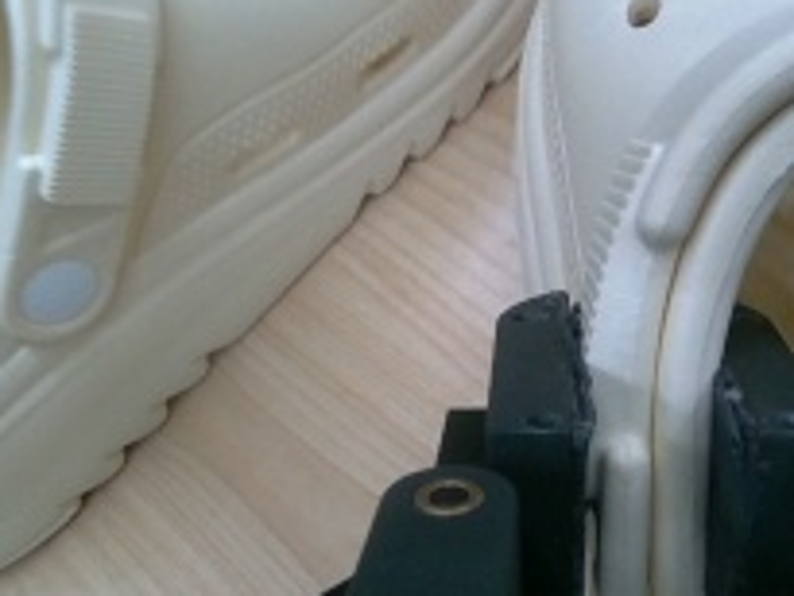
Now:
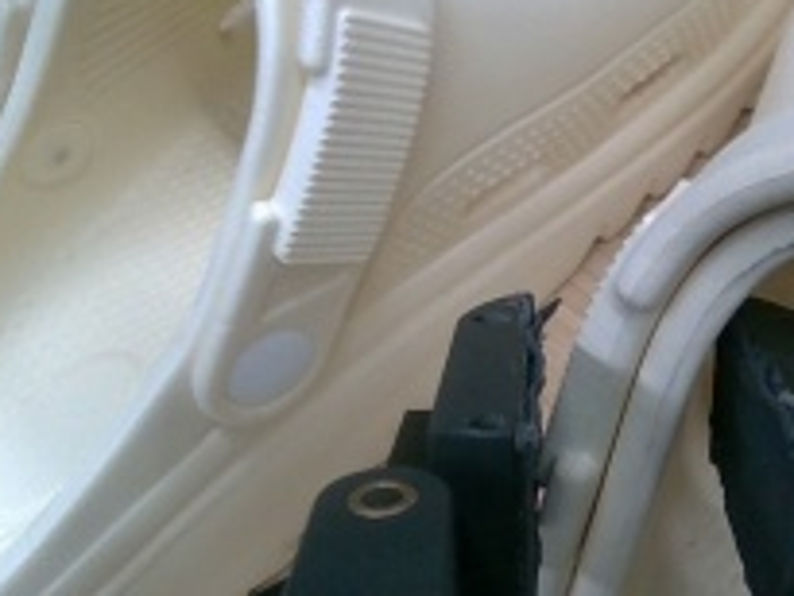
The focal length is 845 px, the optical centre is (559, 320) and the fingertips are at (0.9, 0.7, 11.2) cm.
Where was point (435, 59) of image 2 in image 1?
[165, 44]
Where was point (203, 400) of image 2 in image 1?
[1, 318]
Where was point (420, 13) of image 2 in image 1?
[144, 7]
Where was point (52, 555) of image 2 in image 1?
out of view
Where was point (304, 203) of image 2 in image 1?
[58, 154]
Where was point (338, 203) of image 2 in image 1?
[91, 155]
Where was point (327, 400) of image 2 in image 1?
[122, 326]
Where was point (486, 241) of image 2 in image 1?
[258, 194]
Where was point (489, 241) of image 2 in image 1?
[261, 194]
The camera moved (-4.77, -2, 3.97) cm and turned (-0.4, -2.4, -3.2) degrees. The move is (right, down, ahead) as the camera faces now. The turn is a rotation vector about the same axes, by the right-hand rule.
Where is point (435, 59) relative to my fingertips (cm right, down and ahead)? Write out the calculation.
In image 1: (165, 44)
Lens distortion: small
Corrected for the turn = (165, 44) rotated by (0.4, 2.4, 3.2) degrees = (222, 22)
Disparity in x = 222 - 435 = -213 px
Pixels from centre = 222 - 559 = -337 px
Depth = (focal length × move right - pixels from centre × move ahead) / disparity = (845 × (-4.77) - (-337) × 3.97) / (-213) = (-4030.65 - (-1337.89)) / (-213) = -2692.76 / (-213) = 12.6 cm
Right of the camera = (x - centre x) × depth / focal length = (435 - 559) × 12.6 / 845 = -1.8 cm
Down from the camera = (y - centre y) × depth / focal length = (59 - 320) × 12.6 / 845 = -3.9 cm
Offset = (right, down, depth) - fingertips = (-1.8, -3.9, 12.6) - (0.9, 0.7, 11.2) = (-2.7, -4.6, 1.4) cm
Is that point where the fingertips would close? no
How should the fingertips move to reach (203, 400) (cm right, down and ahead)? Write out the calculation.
In image 1: (1, 318)
Lens distortion: small
Corrected for the turn = (1, 318) rotated by (0.4, 2.4, 3.2) degrees = (51, 283)
Disparity in x = 51 - 203 = -152 px
Pixels from centre = 51 - 559 = -508 px
Depth = (focal length × move right - pixels from centre × move ahead) / disparity = (845 × (-4.77) - (-508) × 3.97) / (-152) = (-4030.65 - (-2016.76)) / (-152) = -2013.89 / (-152) = 13.2 cm
Right of the camera = (x - centre x) × depth / focal length = (203 - 559) × 13.2 / 845 = -5.6 cm
Down from the camera = (y - centre y) × depth / focal length = (400 - 320) × 13.2 / 845 = 1.2 cm
Offset = (right, down, depth) - fingertips = (-5.6, 1.2, 13.2) - (0.9, 0.7, 11.2) = (-6.5, 0.5, 2.0) cm
Is that point where the fingertips would close? no
